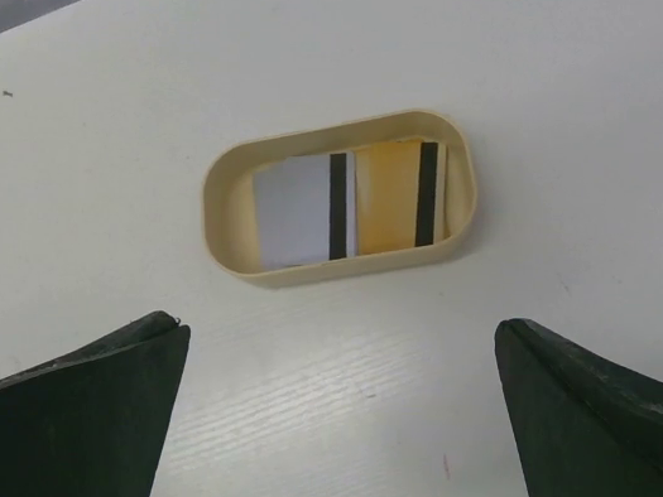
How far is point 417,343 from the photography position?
1.234 ft

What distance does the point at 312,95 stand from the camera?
0.446m

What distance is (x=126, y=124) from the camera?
472 millimetres

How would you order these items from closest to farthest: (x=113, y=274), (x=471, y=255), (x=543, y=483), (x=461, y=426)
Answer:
1. (x=543, y=483)
2. (x=461, y=426)
3. (x=471, y=255)
4. (x=113, y=274)

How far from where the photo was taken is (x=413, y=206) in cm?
39.3

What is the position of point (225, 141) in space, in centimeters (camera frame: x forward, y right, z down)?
(44.9, -8.6, -8.7)

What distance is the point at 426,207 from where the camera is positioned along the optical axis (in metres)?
0.391

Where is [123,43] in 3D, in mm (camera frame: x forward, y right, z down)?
(497, -187, -184)

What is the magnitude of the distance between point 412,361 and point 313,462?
96mm

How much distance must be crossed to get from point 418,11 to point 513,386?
389 millimetres

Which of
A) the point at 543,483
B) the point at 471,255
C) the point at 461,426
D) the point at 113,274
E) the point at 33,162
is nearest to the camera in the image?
the point at 543,483

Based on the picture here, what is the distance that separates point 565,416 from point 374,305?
28.8 centimetres

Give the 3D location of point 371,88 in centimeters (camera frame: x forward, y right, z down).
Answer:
(43.7, 3.3, -12.7)

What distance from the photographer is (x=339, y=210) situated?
1.319ft

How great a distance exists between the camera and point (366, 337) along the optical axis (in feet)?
1.260

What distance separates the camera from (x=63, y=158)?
18.71 inches

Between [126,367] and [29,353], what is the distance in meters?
0.378

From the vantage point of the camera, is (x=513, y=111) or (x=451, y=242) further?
(x=513, y=111)

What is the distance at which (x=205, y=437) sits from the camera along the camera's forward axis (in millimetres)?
387

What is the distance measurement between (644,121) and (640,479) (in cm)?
38.3

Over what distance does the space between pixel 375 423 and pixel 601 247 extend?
0.197 meters

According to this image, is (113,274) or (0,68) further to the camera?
(0,68)

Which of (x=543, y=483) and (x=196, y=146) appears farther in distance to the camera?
(x=196, y=146)
